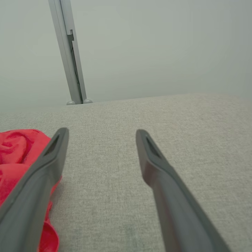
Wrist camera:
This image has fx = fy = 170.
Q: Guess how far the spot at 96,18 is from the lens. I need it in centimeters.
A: 53.0 cm.
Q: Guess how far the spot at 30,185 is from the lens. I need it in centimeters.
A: 6.3 cm.
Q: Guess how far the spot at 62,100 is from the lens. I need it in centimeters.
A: 66.8 cm.
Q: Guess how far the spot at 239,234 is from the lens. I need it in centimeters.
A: 15.7 cm.
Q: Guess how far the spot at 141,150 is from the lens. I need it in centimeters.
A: 9.6 cm.
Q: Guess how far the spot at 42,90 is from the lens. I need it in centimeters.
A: 63.5 cm.
